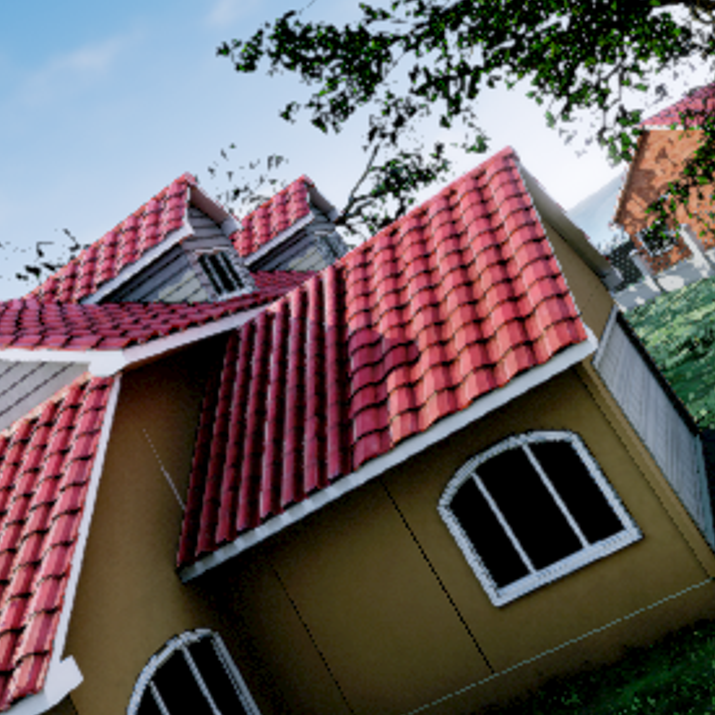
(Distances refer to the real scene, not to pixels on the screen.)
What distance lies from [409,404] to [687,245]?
91.2 ft

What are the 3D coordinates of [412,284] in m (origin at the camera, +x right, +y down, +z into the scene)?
(0.78, -1.11, 11.99)

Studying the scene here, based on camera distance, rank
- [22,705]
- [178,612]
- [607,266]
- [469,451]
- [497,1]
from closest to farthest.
[22,705], [469,451], [178,612], [497,1], [607,266]

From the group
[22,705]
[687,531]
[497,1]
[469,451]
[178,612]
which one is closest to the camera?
[22,705]

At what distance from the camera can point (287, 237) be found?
70.4 feet

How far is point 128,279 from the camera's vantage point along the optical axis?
642 inches

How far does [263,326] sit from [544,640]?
20.8ft

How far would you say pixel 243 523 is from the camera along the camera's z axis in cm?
1130

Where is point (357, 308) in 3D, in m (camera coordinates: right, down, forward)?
(0.00, -0.81, 12.54)

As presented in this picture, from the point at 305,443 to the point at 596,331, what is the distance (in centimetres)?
437

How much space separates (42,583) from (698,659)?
7.11 meters

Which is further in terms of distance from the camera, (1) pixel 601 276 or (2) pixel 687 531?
(1) pixel 601 276

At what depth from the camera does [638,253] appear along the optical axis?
1460 inches

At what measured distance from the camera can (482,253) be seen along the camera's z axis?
11.3m

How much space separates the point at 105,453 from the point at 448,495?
4638 mm

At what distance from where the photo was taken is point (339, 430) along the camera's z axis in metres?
11.2

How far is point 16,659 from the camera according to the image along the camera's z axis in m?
9.60

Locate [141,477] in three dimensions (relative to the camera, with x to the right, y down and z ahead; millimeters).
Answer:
(-3009, 1557, 12089)

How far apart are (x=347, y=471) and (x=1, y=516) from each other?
4.80m

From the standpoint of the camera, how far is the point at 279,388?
12.7 meters

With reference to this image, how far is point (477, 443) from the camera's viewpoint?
34.7ft

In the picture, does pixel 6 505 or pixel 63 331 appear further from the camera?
pixel 63 331
